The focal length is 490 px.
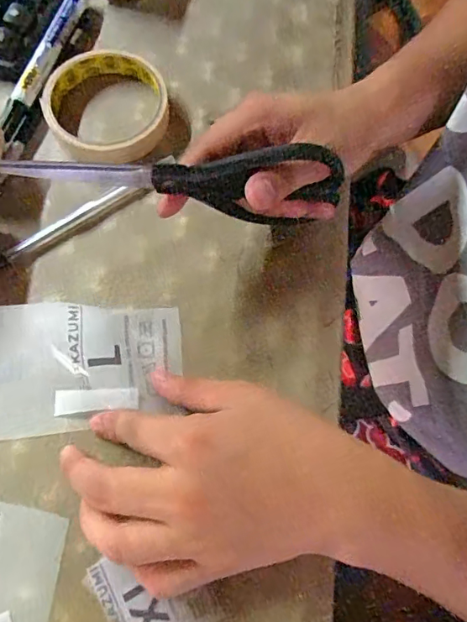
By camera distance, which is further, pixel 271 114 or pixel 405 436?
pixel 405 436

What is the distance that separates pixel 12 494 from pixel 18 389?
2.22 inches

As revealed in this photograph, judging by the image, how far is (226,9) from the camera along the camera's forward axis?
0.38 m

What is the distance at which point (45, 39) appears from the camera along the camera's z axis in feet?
1.13

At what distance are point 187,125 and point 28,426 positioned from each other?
22.8 centimetres

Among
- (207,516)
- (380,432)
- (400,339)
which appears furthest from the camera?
(380,432)

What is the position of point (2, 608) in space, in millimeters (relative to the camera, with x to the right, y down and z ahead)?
(-117, 150, 250)

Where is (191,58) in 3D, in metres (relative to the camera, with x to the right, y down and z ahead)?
(-0.032, -0.197, 0.367)

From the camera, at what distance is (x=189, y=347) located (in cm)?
30.0

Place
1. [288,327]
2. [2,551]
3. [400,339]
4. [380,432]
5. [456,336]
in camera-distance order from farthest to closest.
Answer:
[380,432], [400,339], [456,336], [288,327], [2,551]

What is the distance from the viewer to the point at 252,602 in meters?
0.26

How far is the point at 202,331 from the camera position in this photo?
11.99 inches

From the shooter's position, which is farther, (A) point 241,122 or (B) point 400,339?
(B) point 400,339

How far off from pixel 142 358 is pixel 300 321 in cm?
10.3

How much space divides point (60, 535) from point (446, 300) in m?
0.30

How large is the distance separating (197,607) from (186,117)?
30.8 cm

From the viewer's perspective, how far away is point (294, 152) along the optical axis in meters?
0.25

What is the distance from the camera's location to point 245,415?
0.772 feet

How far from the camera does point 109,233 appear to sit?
0.32 meters

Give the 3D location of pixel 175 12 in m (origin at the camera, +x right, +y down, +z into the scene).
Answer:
(-0.047, -0.245, 0.384)

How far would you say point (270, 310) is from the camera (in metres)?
0.31

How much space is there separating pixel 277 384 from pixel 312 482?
8.3 centimetres

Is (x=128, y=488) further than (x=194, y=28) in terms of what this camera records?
No
